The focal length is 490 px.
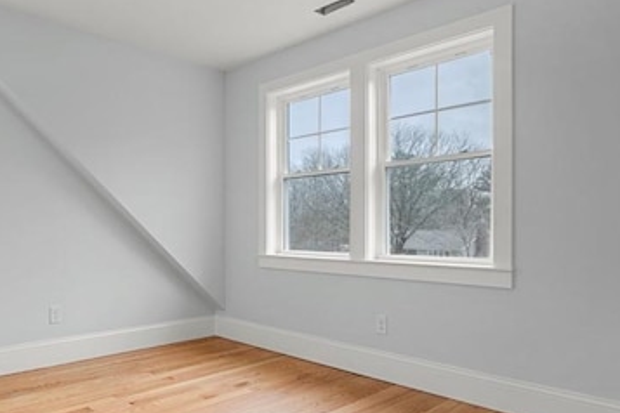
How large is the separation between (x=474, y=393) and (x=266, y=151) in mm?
2370

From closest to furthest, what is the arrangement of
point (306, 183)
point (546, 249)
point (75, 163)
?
point (546, 249) → point (75, 163) → point (306, 183)

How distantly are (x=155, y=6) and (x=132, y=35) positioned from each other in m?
0.54

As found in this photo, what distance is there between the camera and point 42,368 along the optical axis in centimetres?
312

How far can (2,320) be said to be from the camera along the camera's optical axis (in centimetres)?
298

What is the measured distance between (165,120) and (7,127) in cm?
127

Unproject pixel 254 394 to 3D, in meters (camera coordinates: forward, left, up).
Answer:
(2.92, 0.35, -1.16)

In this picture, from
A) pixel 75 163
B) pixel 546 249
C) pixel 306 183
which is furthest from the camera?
pixel 306 183

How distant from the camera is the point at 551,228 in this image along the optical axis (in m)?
2.82

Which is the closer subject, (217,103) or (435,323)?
(435,323)

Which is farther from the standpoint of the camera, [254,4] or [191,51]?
[191,51]

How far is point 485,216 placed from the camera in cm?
312

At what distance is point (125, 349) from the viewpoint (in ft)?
12.2

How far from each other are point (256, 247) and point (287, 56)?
1.60 metres

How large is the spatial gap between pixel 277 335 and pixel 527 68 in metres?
2.52

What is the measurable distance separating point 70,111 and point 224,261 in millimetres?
1899

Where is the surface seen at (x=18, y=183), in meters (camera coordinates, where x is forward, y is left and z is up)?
(3.11, 2.04, 0.17)

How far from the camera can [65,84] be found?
3.28 m

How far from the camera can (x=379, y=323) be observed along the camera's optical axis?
11.2ft

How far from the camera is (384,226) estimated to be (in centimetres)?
352

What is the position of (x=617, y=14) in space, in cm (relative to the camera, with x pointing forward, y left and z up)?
(272, -142, 90)

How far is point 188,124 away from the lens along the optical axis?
13.7 ft

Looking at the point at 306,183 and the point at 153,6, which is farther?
the point at 306,183
